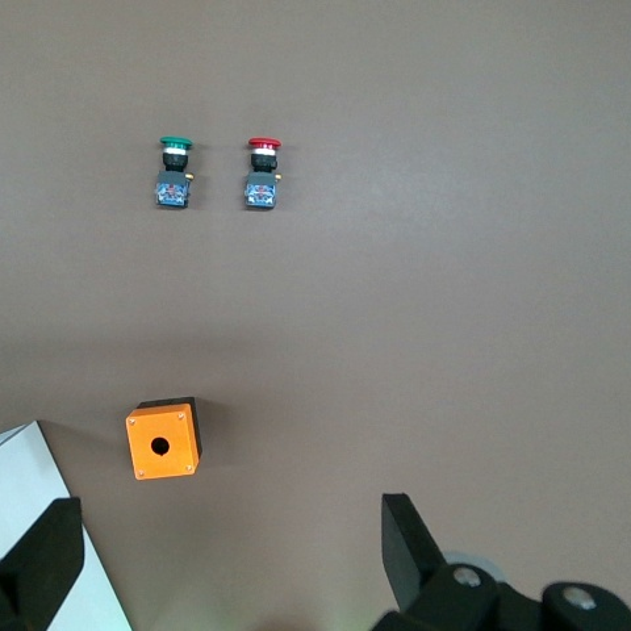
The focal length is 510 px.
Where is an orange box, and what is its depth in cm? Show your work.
Pixel: (164, 443)
Opposite edges: (129, 443), (199, 434)
Apparent span = √((199 − 129)² + (443 − 434)²) = 71 px
Physical span ≈ 8.1 cm
Depth = focal length × physical span ÷ apparent span = 510 × 8.1 ÷ 71 = 58.2 cm
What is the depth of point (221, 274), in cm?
63.0
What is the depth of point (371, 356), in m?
0.64
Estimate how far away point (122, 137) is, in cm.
61.1
